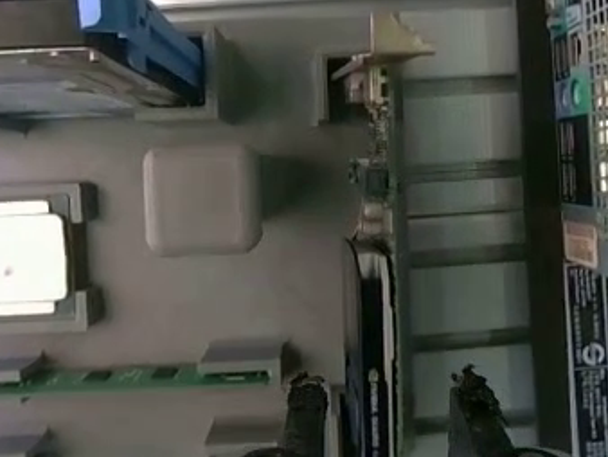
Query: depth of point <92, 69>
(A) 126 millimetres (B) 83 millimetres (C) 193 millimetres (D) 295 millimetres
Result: C
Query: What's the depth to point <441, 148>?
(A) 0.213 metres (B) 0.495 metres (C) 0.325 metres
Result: C
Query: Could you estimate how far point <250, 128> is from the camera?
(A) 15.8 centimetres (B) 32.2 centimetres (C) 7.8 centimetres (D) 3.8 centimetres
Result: B
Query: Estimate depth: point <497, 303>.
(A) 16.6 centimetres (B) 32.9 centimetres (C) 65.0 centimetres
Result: B
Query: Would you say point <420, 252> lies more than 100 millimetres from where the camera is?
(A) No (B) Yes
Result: B
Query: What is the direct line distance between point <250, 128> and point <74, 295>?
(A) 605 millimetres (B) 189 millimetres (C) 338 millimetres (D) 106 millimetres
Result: D
